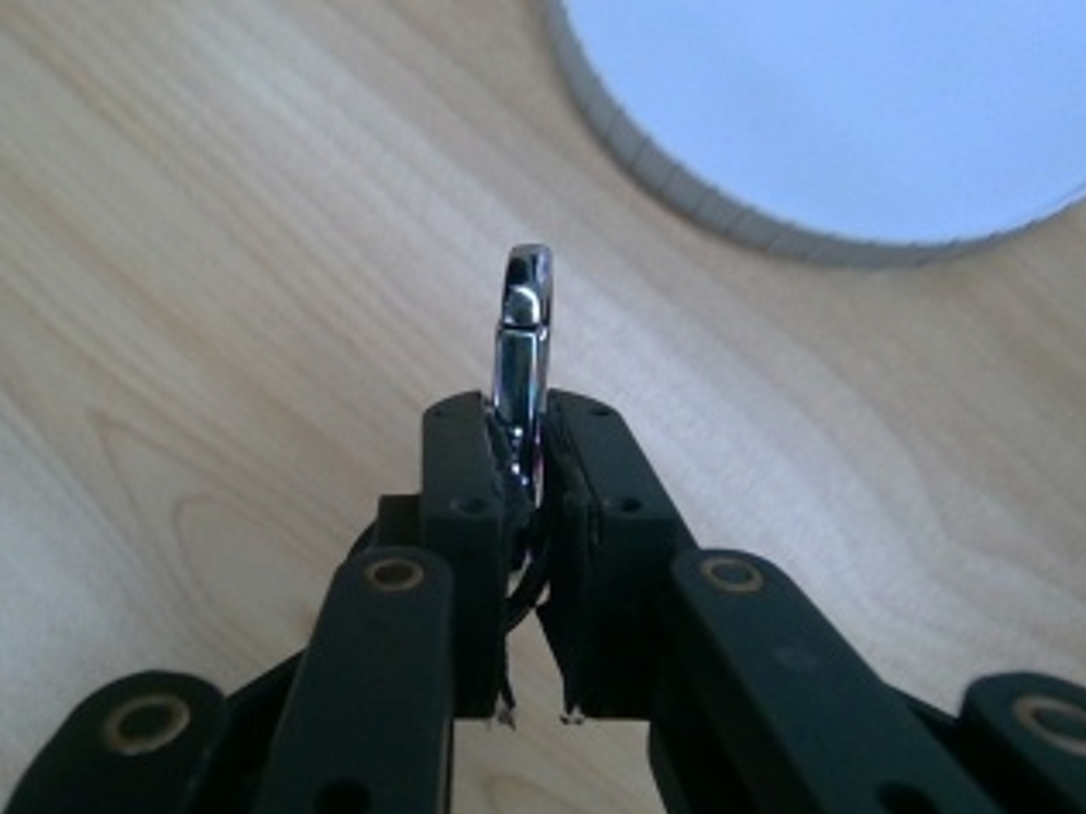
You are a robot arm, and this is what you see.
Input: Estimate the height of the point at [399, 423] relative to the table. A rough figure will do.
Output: 0.00 m
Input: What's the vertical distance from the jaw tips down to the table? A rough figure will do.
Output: 0.07 m
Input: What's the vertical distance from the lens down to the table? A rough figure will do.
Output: 0.18 m
